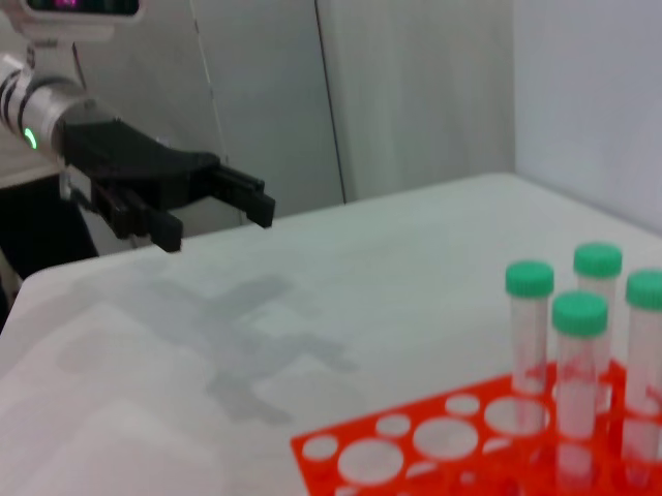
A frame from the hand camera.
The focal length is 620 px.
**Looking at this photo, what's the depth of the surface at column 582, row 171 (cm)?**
Around 72.0cm.

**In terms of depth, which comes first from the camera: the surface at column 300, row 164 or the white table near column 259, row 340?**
Looks like the white table near column 259, row 340.

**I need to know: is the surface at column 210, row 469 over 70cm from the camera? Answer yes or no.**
No

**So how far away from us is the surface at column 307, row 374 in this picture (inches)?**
That's 18.4in.

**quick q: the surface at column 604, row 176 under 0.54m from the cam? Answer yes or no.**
No

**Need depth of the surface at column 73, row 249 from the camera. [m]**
Looks like 1.462m.

